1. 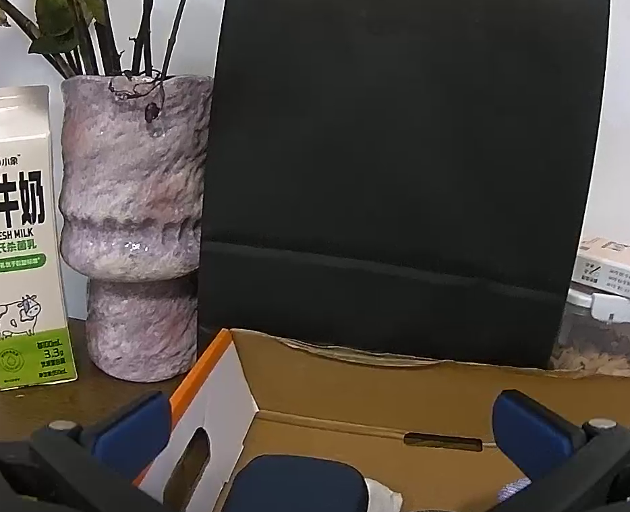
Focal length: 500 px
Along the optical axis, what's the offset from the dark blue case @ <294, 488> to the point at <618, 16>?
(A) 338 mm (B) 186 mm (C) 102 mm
C
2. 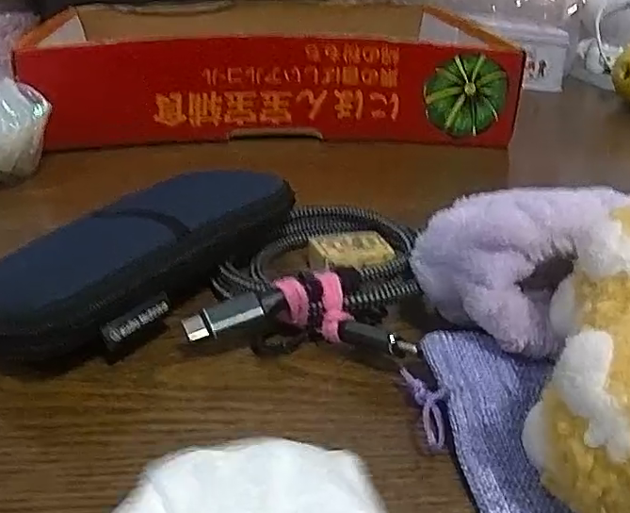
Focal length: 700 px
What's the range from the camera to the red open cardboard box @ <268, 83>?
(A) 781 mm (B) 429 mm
B
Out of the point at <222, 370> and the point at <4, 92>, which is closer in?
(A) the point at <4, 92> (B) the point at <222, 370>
B
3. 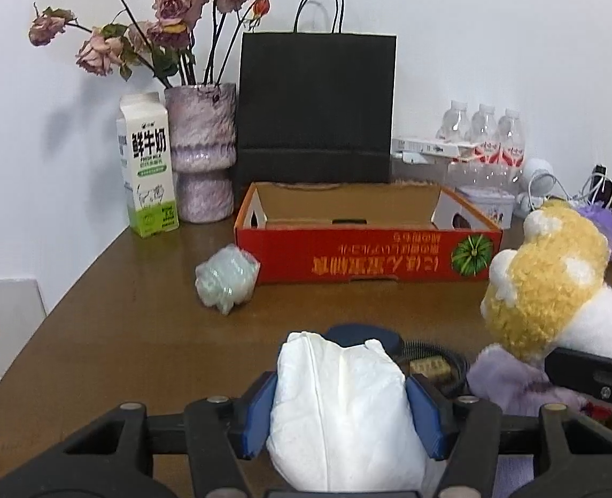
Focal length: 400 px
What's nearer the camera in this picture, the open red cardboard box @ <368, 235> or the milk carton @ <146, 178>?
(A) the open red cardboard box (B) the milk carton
A
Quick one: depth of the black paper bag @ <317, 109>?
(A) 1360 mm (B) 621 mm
B
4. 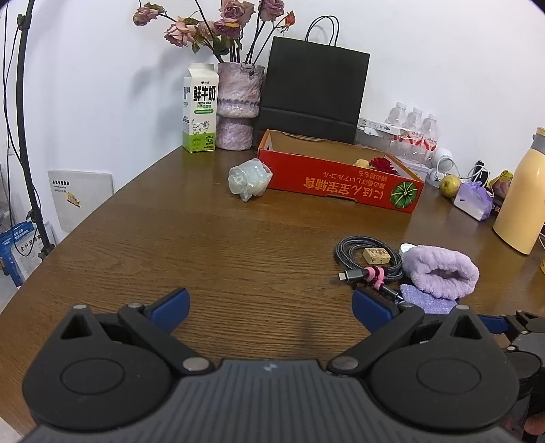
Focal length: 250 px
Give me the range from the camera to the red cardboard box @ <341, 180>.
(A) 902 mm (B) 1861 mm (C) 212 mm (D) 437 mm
D
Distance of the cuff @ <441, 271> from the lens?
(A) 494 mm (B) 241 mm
B
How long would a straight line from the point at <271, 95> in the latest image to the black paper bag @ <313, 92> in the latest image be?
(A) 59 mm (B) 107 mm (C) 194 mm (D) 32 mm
B
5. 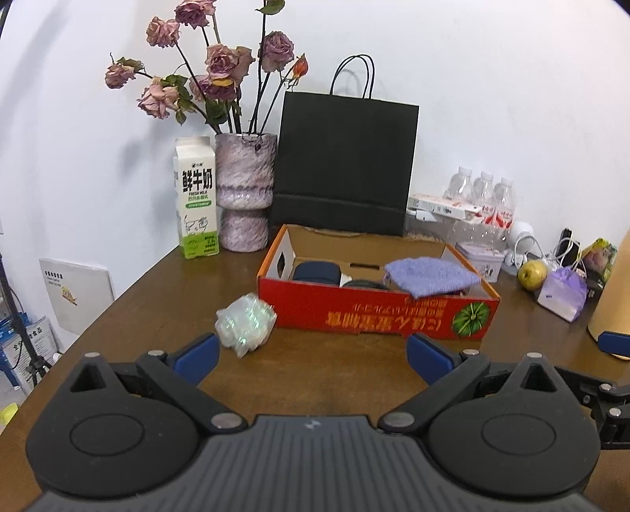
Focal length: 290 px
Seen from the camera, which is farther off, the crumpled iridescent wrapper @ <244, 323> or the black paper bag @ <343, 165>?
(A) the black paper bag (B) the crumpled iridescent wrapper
A
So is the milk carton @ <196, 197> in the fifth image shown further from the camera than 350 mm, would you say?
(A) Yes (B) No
A
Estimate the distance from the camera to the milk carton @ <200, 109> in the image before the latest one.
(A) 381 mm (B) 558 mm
B
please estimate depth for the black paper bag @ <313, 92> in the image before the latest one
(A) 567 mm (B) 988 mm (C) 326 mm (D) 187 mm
A
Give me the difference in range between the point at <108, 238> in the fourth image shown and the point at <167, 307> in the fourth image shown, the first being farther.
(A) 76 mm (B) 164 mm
B
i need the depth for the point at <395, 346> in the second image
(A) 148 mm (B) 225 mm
B
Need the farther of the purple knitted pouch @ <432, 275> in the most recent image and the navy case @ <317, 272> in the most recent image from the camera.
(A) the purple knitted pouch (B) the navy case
B
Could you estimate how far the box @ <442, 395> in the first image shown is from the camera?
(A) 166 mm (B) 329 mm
B
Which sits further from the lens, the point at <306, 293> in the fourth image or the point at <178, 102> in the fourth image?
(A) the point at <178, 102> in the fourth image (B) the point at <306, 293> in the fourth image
A
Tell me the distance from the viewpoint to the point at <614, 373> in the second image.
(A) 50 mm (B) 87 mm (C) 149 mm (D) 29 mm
C
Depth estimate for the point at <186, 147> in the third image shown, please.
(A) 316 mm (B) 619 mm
B
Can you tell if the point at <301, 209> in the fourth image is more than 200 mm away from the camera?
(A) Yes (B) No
A
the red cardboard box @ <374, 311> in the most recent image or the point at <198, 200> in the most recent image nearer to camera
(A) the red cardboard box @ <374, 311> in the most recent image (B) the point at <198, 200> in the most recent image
A
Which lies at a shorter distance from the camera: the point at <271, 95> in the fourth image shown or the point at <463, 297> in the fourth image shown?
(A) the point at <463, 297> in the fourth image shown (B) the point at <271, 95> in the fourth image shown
A
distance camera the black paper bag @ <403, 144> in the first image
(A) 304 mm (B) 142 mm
A
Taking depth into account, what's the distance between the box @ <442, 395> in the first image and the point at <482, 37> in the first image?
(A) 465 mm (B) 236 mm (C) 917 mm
B
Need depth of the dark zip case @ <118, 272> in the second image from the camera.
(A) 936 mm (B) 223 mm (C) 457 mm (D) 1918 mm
B
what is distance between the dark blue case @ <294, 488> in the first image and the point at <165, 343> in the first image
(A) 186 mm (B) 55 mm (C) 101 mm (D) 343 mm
A
